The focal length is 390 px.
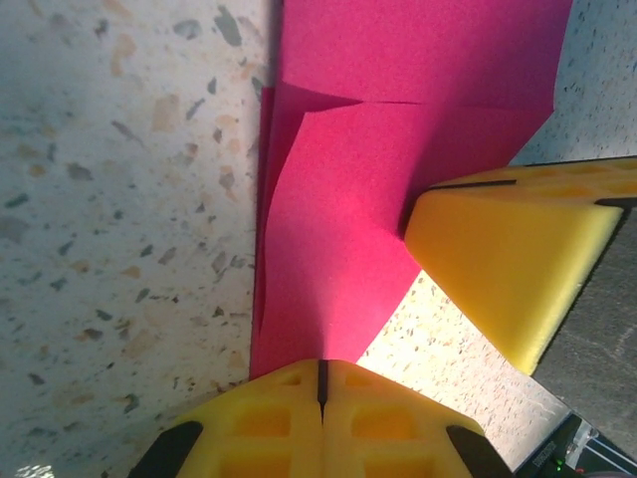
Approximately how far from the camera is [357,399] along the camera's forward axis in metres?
0.072

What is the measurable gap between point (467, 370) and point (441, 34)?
0.438 ft

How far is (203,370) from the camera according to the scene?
0.237 feet

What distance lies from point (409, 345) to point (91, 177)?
0.330ft

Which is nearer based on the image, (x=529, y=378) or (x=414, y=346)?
(x=414, y=346)

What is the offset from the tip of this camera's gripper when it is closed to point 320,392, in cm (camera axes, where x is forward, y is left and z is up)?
(-2.0, 0.1, 0.5)

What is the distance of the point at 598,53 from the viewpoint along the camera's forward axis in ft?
0.447

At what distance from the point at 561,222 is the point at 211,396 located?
0.237 ft

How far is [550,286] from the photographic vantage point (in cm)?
6.8

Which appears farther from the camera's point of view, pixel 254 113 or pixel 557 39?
pixel 557 39

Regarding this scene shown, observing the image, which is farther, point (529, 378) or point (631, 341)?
point (529, 378)

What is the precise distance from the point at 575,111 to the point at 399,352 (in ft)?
0.360

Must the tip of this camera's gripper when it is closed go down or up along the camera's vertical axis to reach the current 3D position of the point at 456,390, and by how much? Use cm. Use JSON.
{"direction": "down", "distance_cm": 3.0}

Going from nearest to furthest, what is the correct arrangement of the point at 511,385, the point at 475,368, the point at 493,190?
the point at 493,190
the point at 475,368
the point at 511,385

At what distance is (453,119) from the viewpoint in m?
0.091

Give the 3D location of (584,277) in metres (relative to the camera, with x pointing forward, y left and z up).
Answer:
(0.067, -0.047, -0.007)

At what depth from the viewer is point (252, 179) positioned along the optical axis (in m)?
0.065

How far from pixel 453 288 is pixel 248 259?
1.76 inches

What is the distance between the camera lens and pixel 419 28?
0.246 ft

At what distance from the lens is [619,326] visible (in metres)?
0.067

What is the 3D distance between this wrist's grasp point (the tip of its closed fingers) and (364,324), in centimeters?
1.7

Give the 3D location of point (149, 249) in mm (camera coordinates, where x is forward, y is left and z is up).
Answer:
(58, 25, -2)

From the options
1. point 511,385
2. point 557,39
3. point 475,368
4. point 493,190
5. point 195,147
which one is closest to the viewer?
point 195,147

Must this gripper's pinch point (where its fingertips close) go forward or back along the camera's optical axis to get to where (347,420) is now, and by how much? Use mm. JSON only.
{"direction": "back", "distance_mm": 28}

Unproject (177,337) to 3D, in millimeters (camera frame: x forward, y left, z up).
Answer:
(66, 24, -17)

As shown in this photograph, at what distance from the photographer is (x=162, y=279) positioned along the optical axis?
6.1cm
